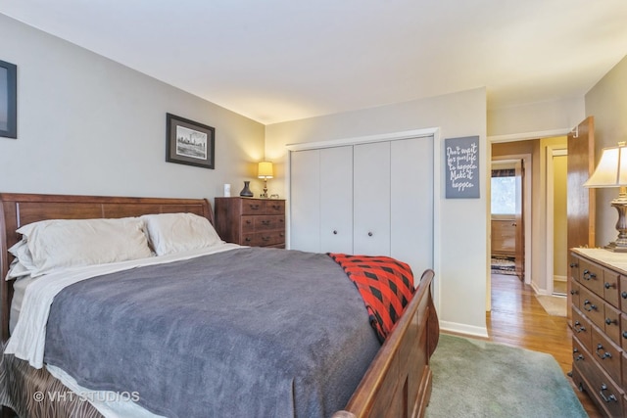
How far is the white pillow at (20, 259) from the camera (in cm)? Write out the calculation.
Endpoints: (22, 238), (22, 277)
Real span ≈ 22.8 cm
Apparent span = 277 - 238 = 39 px
Focal length ≈ 290 px
Depth = focal length * real span / apparent span = 290 * 22.8 / 39 = 169.5 cm
